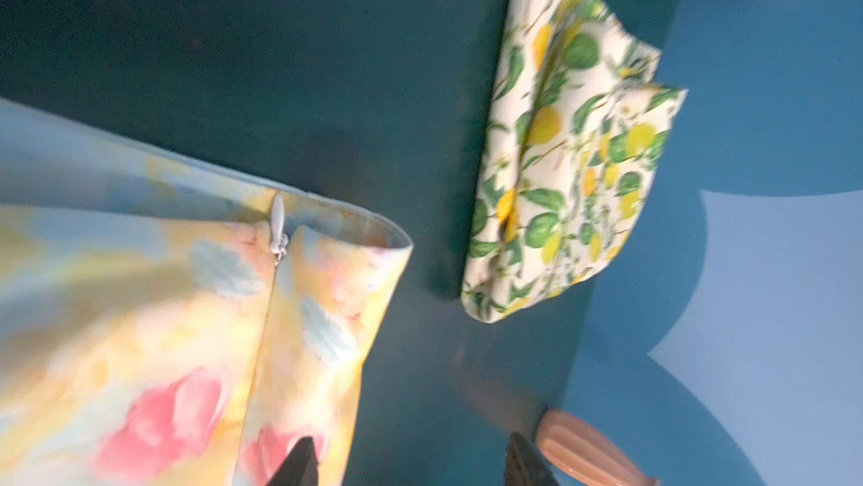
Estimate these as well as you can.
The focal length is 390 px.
If the terracotta vase were pushed sideways toward the image's nearest edge, would it go left or right?
right
If a grasp were aimed at the exact centre of this view, on which side of the terracotta vase would the gripper close, left or right?
left
